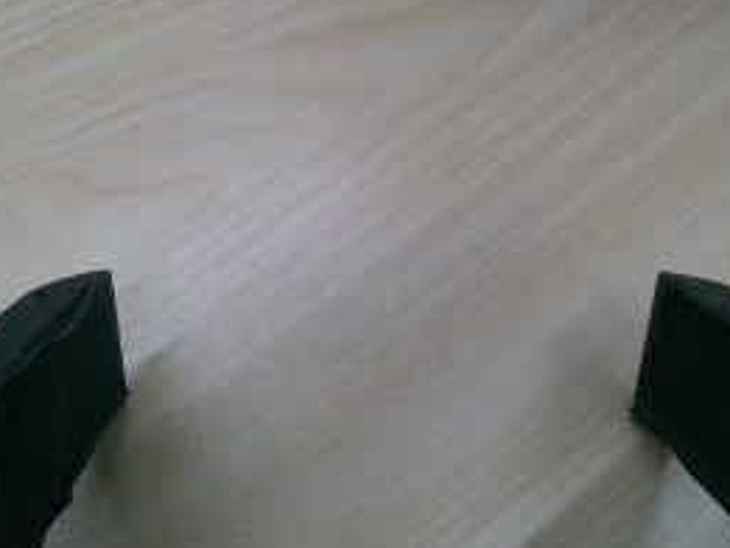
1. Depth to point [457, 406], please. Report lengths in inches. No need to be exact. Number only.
4
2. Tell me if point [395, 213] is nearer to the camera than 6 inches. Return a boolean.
True
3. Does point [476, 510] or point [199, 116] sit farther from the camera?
point [199, 116]
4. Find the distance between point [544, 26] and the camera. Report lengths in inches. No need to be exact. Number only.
6
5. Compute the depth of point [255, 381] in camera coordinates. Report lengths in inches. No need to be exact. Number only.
4
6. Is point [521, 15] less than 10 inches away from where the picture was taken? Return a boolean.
True
